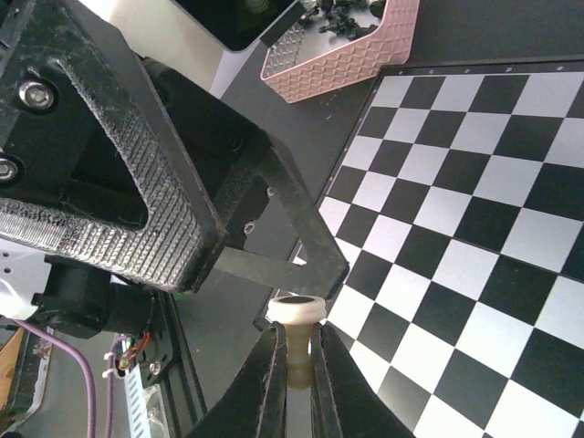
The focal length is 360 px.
1. Which is farther from the spot the photo was taken from, the point at (288, 144) or the point at (257, 392)?
Looks like the point at (288, 144).
2. What's the camera's distance to the point at (463, 288)?
It's roughly 22.5 cm from the lens.
3. Is distance camera to the point at (327, 161) smaller than 88 cm? (yes/no)
yes
4. I'm trying to figure out if the point at (580, 205) or the point at (245, 336) is closer to the camera. Which?
I'd say the point at (580, 205).
5. i need the depth for the point at (57, 191)
Around 10.0 cm.
